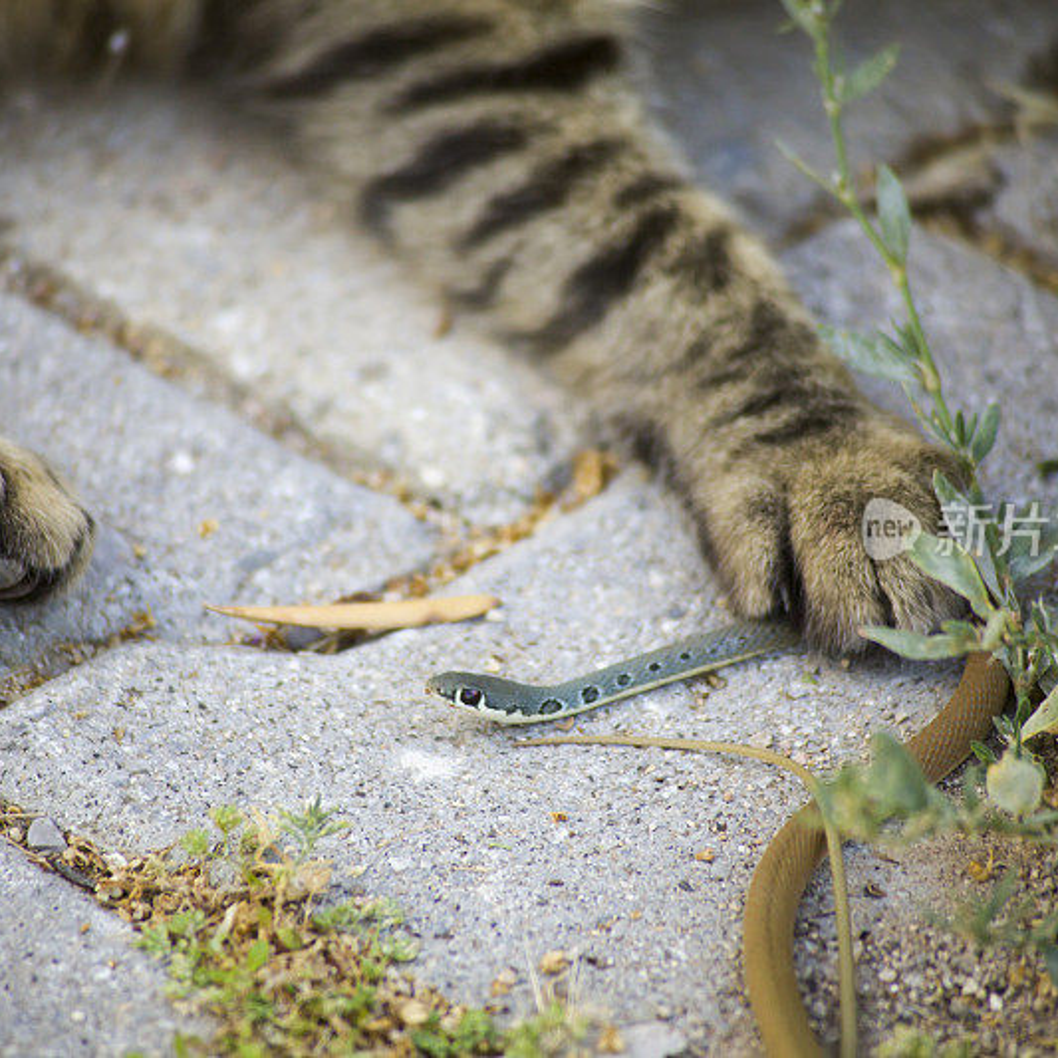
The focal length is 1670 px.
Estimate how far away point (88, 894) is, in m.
0.21
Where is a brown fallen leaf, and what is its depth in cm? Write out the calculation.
Position in the image: (368, 612)
Edges: (205, 608), (497, 604)
Apparent span = √((497 - 205)² + (608 - 604)²) = 292 px
True span ≈ 4.4 cm
Depth = focal length · true span / apparent span = 1670 · 4.4 / 292 = 25.2 cm
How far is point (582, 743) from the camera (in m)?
0.23
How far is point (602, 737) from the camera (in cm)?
23.1
